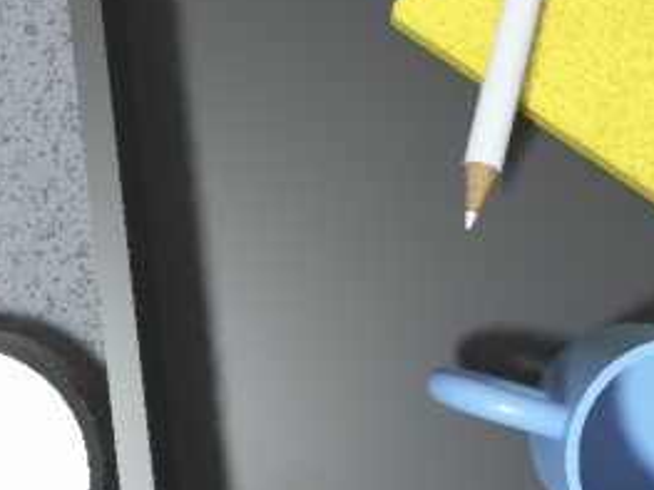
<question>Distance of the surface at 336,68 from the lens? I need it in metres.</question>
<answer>0.550</answer>
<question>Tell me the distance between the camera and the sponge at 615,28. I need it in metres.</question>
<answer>0.522</answer>
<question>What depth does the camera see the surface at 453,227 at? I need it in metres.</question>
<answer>0.551</answer>
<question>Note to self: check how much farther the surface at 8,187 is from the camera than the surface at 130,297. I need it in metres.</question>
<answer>0.074</answer>
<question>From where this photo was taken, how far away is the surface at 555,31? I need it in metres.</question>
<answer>0.522</answer>
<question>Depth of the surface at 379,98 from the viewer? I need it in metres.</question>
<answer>0.550</answer>
